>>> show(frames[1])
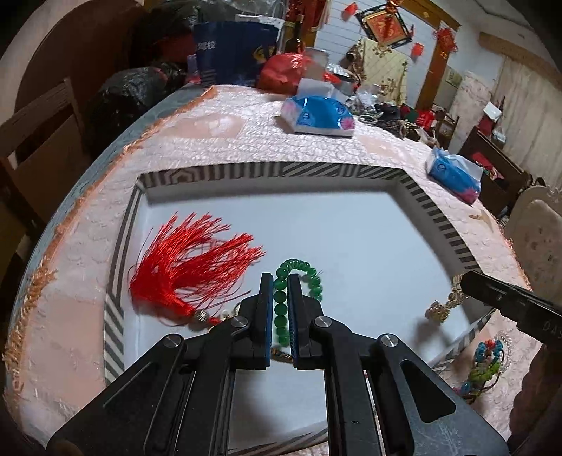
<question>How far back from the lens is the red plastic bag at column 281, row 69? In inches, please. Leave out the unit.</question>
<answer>20.9</answer>
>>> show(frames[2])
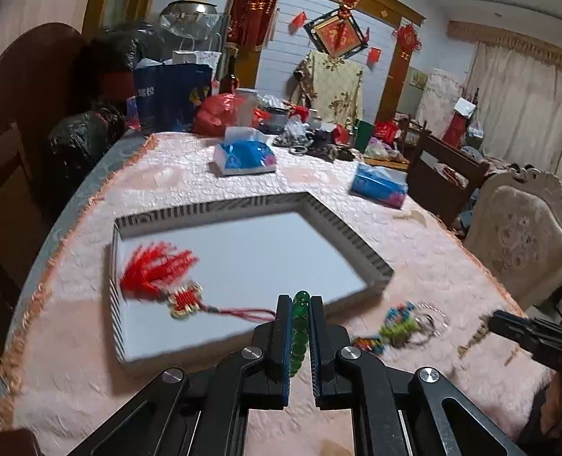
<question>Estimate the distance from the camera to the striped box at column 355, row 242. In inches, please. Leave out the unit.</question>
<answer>14.5</answer>
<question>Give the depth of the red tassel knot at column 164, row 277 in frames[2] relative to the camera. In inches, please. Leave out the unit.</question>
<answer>11.3</answer>
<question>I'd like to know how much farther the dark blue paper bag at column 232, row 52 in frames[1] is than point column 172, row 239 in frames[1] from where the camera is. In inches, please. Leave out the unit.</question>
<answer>14.3</answer>
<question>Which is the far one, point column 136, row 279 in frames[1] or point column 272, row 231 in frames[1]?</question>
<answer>point column 272, row 231 in frames[1]</answer>
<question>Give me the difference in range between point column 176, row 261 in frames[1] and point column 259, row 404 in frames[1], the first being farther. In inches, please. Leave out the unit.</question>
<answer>2.2</answer>
